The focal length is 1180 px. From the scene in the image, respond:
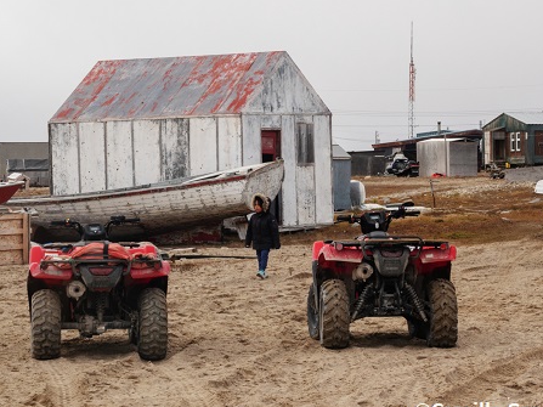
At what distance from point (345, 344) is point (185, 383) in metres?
1.93

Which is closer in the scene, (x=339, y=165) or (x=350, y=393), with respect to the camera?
(x=350, y=393)

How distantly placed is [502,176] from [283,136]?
29315 mm

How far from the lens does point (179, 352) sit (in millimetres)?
11189

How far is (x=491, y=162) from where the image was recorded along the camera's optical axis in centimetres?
7145

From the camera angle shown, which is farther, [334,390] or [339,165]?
[339,165]

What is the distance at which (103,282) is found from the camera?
10.5 meters

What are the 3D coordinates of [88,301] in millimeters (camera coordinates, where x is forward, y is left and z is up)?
(10994, 1695, -909)

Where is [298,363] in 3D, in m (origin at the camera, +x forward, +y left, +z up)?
(10.41, -0.24, -1.41)

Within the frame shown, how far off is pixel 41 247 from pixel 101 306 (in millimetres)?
900

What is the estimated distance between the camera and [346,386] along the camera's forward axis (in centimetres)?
920

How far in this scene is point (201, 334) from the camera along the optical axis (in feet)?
41.2

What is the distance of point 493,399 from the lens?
8.47 meters

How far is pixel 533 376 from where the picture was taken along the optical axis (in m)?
9.25

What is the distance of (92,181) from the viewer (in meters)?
28.6

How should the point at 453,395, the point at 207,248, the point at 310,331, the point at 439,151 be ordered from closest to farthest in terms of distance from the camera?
the point at 453,395
the point at 310,331
the point at 207,248
the point at 439,151

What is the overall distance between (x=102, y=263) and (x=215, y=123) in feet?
54.1

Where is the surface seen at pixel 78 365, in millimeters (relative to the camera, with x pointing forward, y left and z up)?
(10530, 1708, -1429)

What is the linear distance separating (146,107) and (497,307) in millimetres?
15681

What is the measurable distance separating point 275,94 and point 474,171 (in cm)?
3869

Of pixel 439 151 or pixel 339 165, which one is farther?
pixel 439 151

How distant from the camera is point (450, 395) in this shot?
341 inches

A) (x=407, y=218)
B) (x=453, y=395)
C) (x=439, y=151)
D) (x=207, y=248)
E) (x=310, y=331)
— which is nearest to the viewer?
(x=453, y=395)
